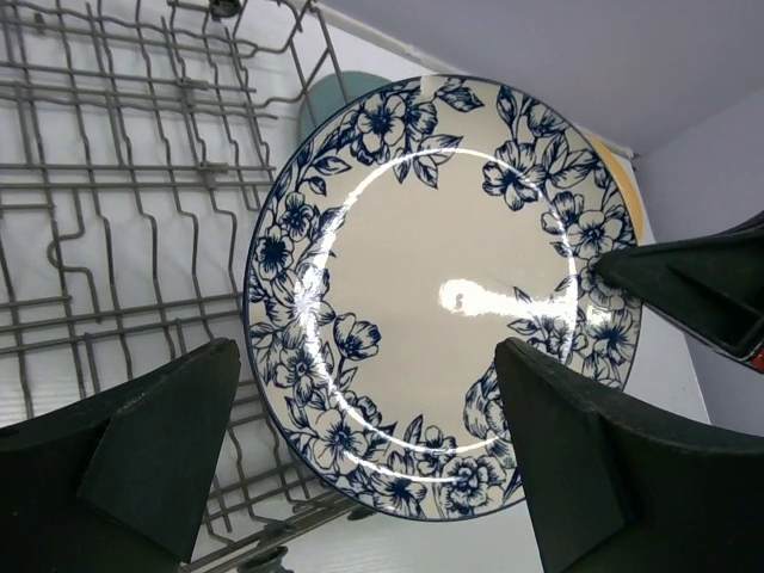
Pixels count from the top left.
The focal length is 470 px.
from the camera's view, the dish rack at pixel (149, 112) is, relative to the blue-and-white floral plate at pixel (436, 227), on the left.
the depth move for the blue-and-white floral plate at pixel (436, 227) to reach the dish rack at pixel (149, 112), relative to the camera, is farther
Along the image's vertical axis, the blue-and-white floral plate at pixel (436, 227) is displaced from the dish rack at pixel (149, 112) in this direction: down.
